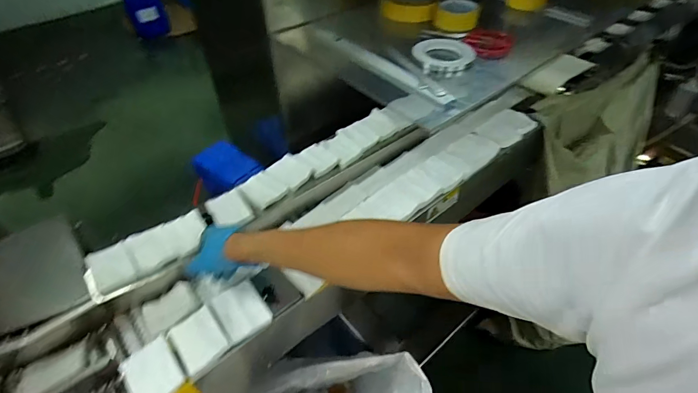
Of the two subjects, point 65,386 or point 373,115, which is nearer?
point 65,386

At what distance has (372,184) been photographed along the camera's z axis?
0.889 m

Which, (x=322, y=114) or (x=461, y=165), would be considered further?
(x=322, y=114)

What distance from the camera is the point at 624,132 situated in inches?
50.95

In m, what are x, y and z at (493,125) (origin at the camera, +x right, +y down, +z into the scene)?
(0.356, -0.174, 0.934)

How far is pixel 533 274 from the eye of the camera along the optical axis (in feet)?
0.924

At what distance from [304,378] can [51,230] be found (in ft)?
2.006

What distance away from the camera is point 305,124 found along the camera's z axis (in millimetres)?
1045

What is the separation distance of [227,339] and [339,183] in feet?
1.375

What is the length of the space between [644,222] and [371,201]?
1.867ft

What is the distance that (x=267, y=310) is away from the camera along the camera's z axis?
1.997 feet

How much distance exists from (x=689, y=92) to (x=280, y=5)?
63.91 inches

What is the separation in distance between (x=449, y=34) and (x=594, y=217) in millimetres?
654

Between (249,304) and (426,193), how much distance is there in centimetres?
39.1

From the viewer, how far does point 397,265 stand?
0.443m

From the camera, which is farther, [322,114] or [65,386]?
[322,114]

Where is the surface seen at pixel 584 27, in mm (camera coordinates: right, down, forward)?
(510, -367, 821)

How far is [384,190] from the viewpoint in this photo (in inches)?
31.46

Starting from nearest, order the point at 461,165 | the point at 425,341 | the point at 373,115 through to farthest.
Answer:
1. the point at 461,165
2. the point at 373,115
3. the point at 425,341

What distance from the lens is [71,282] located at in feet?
2.582

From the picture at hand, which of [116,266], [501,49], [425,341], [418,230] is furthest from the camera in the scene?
[425,341]

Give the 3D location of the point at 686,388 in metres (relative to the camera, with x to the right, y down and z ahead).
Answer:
(0.179, 0.102, 0.201)

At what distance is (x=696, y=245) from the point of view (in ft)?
0.645
